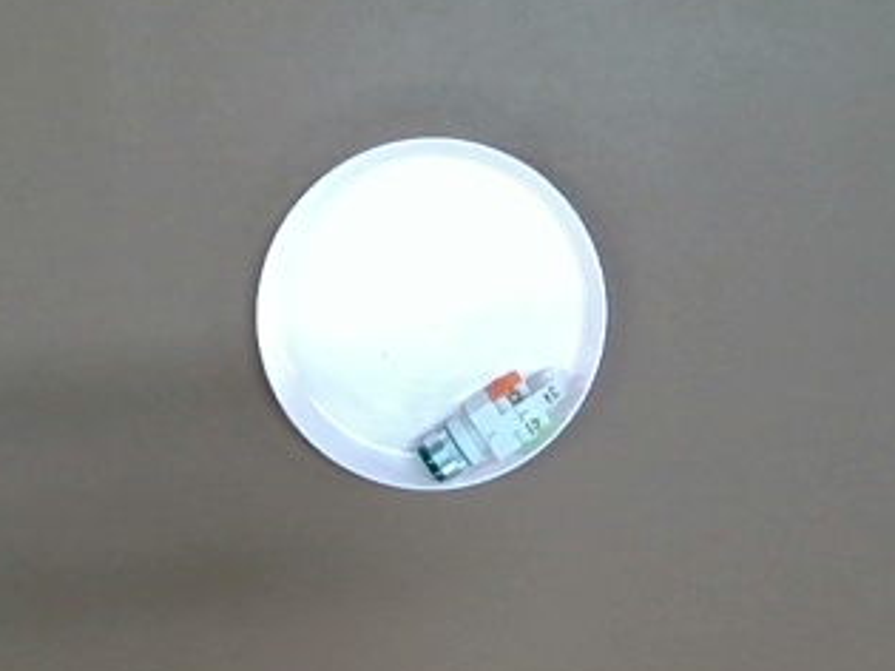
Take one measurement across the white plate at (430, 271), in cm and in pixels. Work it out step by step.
Physical size ≈ 18.3 cm
Edges: (376, 478), (486, 149)
Apparent size = √((486 - 376)² + (478 - 149)²) = 347 px
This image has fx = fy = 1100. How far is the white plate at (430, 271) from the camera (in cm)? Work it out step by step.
Depth = focal length × physical size / apparent size = 1100 × 18.3 / 347 = 58.0 cm
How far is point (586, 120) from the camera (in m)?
0.573
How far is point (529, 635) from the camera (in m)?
0.645
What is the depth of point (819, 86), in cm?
57.2
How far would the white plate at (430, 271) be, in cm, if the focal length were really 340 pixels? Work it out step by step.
Depth = focal length × physical size / apparent size = 340 × 18.3 / 347 = 17.9 cm
